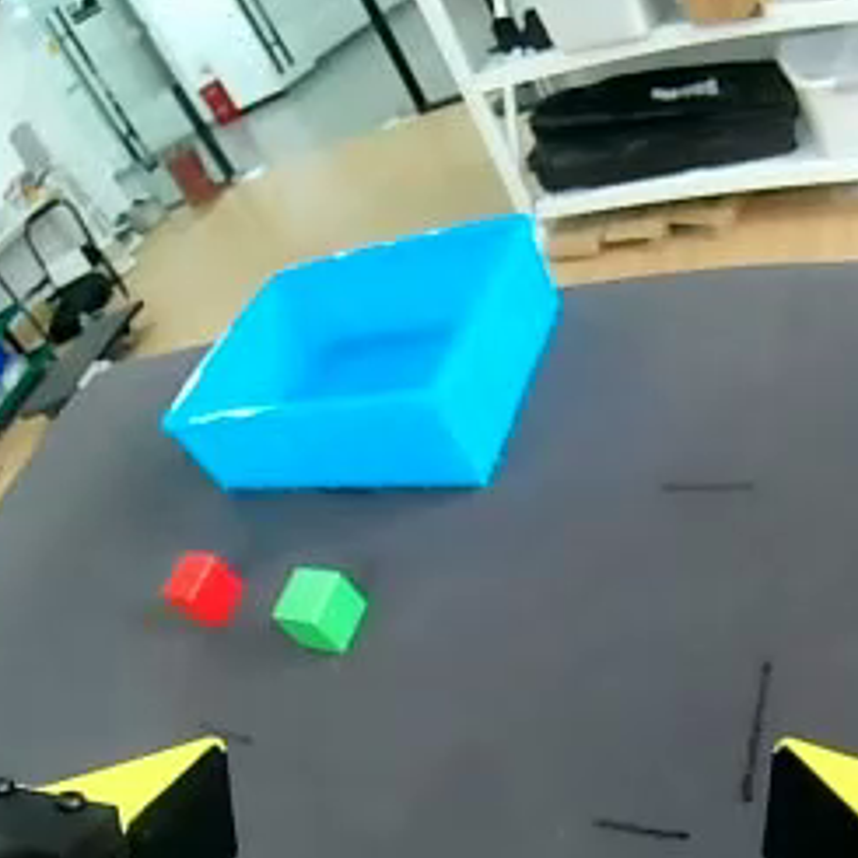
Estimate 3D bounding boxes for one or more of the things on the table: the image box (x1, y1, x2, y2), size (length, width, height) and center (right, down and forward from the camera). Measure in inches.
green cube: [273, 567, 368, 655], [1.4, 1.3, 1.1], [-2.1, 3.7, 14.4] in

